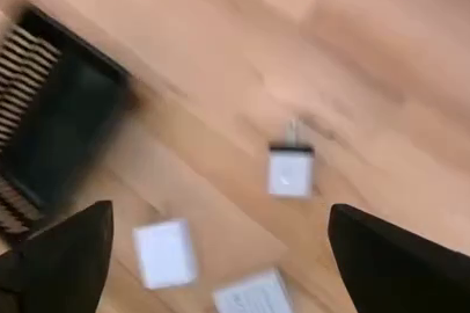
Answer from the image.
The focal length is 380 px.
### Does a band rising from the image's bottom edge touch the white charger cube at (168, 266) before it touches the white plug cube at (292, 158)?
Yes.

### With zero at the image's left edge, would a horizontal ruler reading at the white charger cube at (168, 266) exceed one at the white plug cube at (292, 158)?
No.

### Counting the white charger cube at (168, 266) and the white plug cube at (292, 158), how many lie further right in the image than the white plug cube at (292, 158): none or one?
None.

